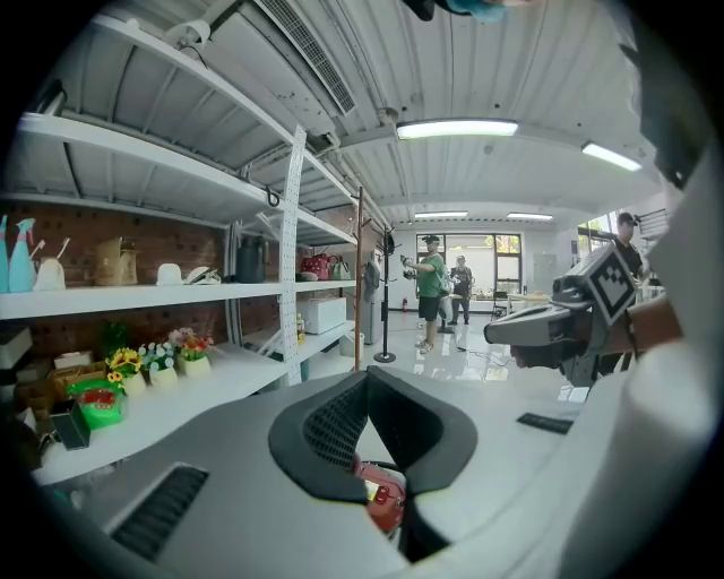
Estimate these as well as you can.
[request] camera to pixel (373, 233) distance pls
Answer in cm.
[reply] Depth: 440.6 centimeters.
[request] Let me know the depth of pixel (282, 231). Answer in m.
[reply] That's 0.782 meters.
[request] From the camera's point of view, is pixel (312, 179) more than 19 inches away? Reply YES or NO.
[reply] YES
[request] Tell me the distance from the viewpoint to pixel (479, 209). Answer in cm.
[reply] Maybe 361.8 centimeters.
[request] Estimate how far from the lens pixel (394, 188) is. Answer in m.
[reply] 3.039 meters, roughly.
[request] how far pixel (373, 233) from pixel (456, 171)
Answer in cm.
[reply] Somewhere around 251.0 centimeters.
